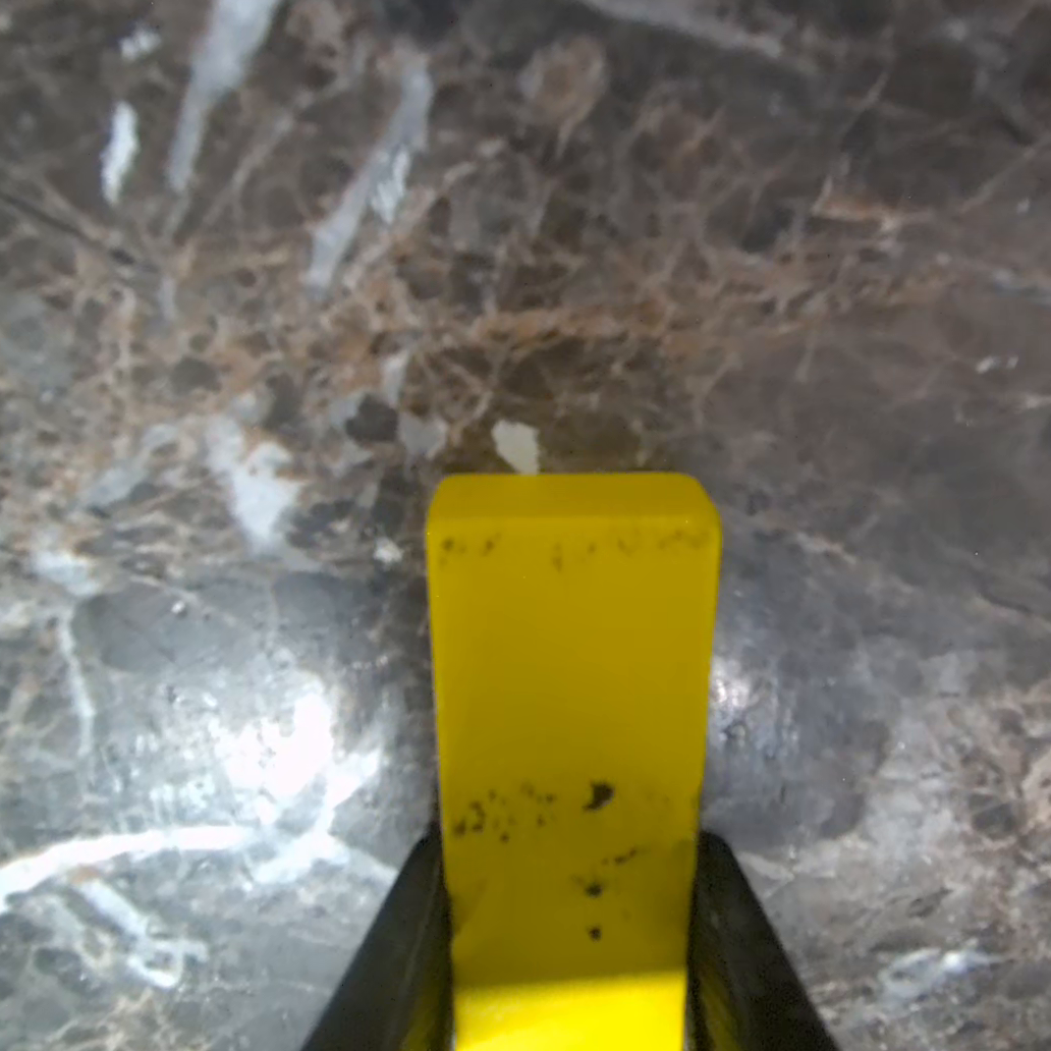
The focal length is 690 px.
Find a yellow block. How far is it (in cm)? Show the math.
Position in the image: (572, 566)
Opposite edges: (439, 771), (702, 771)
Size in pixels = 702 - 439 = 263 px
Actual size ≈ 2.8 cm
Distance = focal length · actual size / size in pixels = 690 · 2.8 / 263 = 7.3 cm
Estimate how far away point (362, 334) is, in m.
0.08
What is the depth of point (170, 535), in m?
0.08
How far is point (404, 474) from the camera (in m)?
0.08
